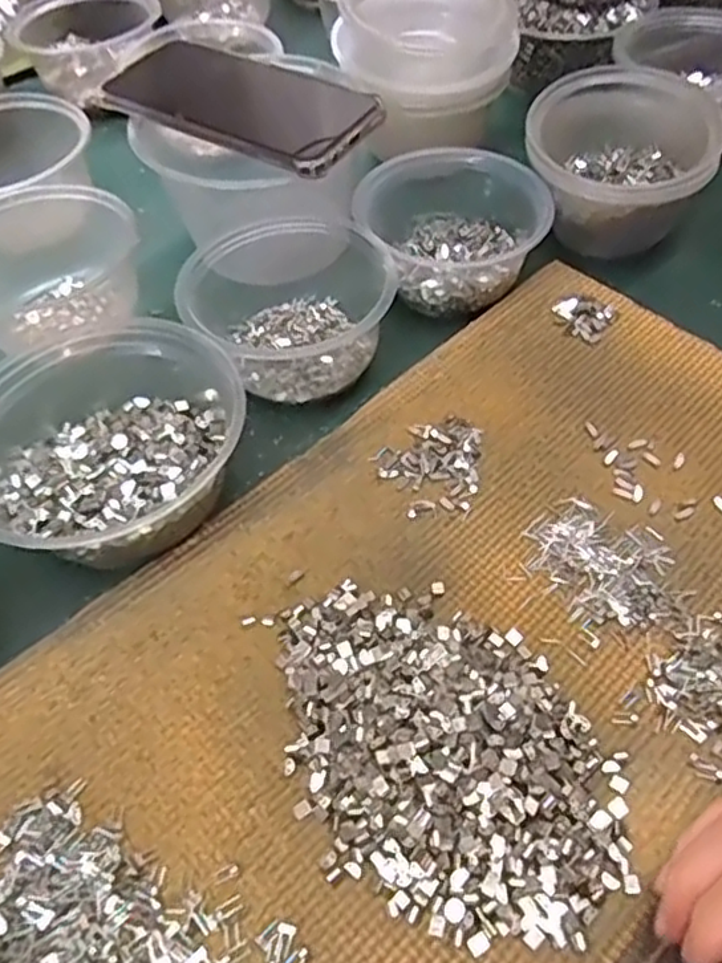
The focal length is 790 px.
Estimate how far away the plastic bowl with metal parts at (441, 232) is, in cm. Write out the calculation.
Endpoints: (352, 216), (554, 216)
True span ≈ 12.5 cm
Span in pixels = 554 - 352 = 202 px
Distance from the camera = focal length · true span / span in pixels = 790 · 12.5 / 202 = 48.9 cm
